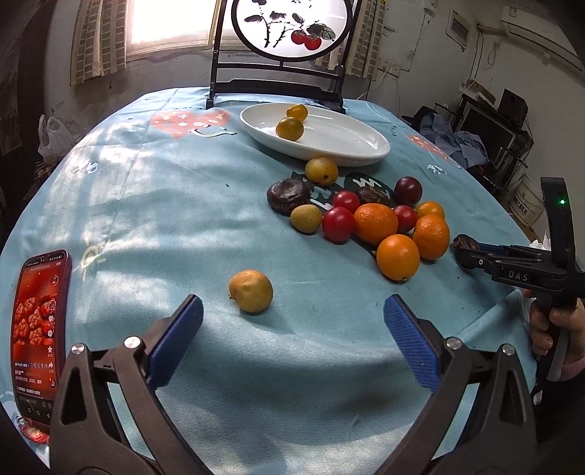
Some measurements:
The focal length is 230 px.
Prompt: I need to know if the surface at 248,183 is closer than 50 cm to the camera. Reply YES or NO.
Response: YES.

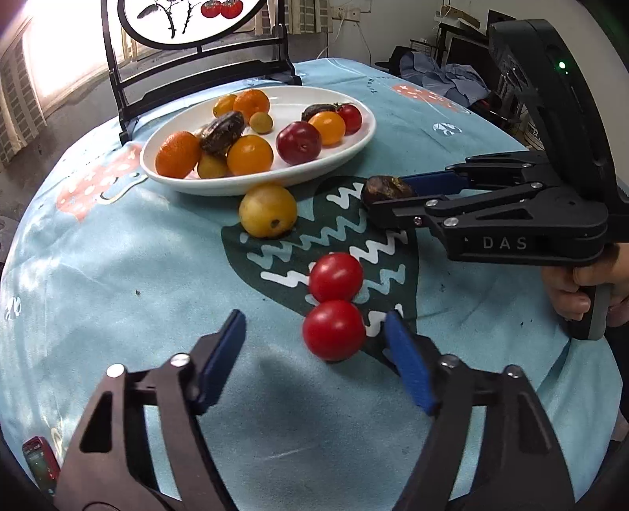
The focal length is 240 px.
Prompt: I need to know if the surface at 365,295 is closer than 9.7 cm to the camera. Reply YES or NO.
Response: NO.

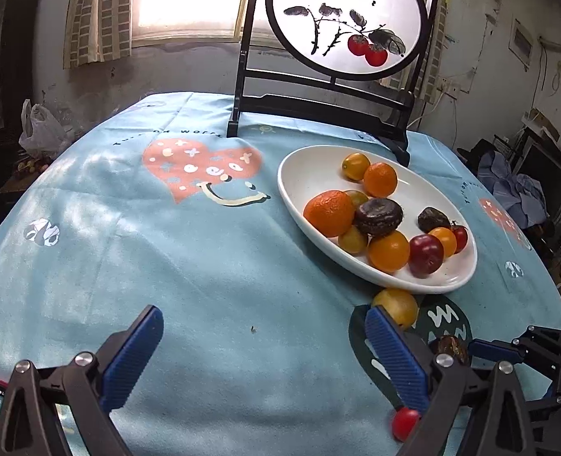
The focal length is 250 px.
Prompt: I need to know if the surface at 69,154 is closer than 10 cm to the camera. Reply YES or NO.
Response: NO.

